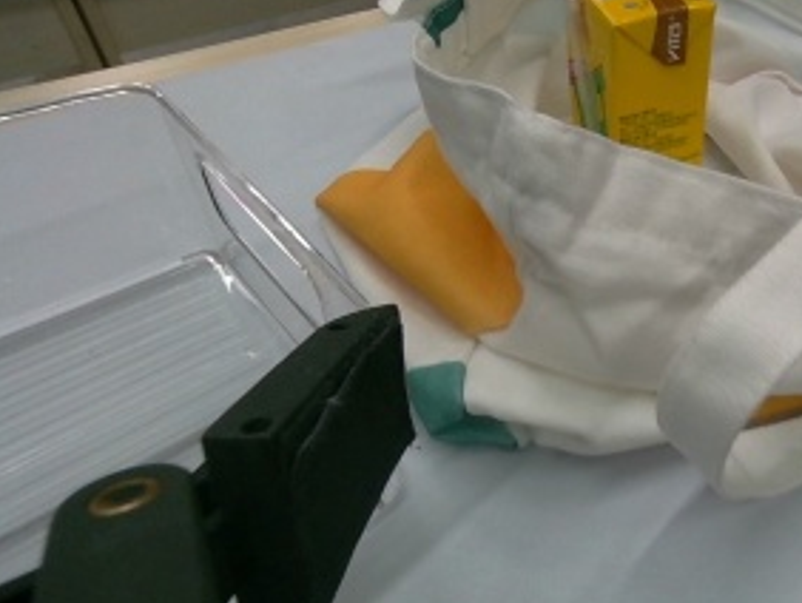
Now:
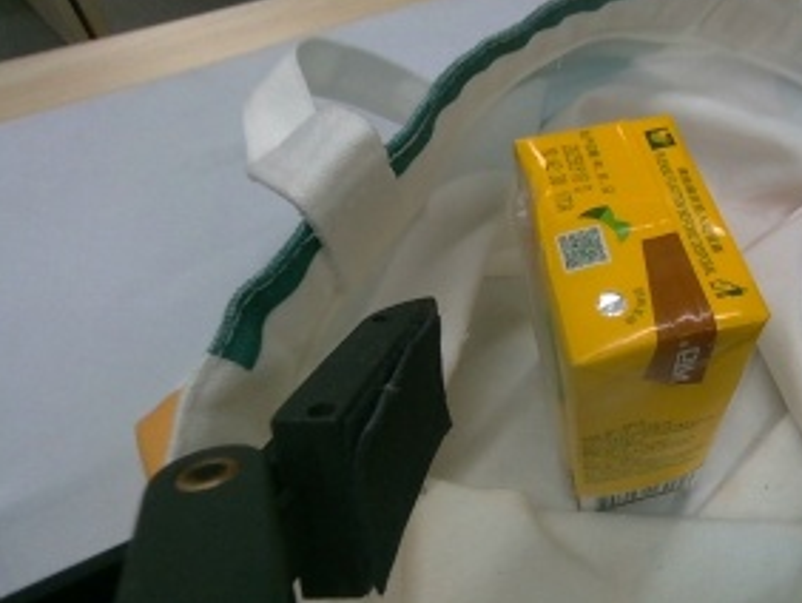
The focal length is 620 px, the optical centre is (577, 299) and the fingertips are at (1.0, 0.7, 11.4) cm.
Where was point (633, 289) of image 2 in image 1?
[641, 0]
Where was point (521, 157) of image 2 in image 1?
out of view
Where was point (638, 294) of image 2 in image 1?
[644, 1]
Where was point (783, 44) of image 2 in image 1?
out of view
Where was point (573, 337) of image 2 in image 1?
[610, 15]
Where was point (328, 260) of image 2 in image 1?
[466, 18]
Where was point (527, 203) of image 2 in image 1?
out of view
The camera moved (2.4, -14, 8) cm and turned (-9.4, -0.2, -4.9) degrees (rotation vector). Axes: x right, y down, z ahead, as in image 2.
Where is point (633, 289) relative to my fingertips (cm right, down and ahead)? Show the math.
Match in image 1: (641, 0)
Lens distortion: small
Without the rotation = (641, 0) rotated by (9.4, 0.2, 4.9) degrees = (682, -130)
Disparity in y = -130 - 289 = -419 px
Pixels from centre = -130 - 299 = -429 px
Depth = (focal length * move down - pixels from centre * move ahead) / disparity = (620 * (-14) - (-429) * 8) / (-419) = (-8680 - (-3432)) / (-419) = -5248 / (-419) = 12.5 cm
Right of the camera = (x - centre x) * depth / focal length = (633 - 577) * 12.5 / 620 = 1.1 cm
Down from the camera = (y - centre y) * depth / focal length = (289 - 299) * 12.5 / 620 = -0.2 cm
From the fingertips = (right, down, depth) - fingertips = (1.1, -0.2, 12.5) - (1.0, 0.7, 11.4) = (0.1, -0.9, 1.1) cm
Between the fingers? maybe
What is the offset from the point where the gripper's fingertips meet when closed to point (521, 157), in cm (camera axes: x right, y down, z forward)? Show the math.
Match in image 1: out of view, so can't triangulate
Depth: about 14.7 cm
Right of the camera = (x - centre x) * depth / focal length = (521 - 577) * 14.7 / 620 = -1.3 cm
Down from the camera = (y - centre y) * depth / focal length = (157 - 299) * 14.7 / 620 = -3.4 cm
From the fingertips = (right, down, depth) - fingertips = (-1.3, -3.4, 14.7) - (1.0, 0.7, 11.4) = (-2.3, -4.1, 3.3) cm
Between the fingers? no
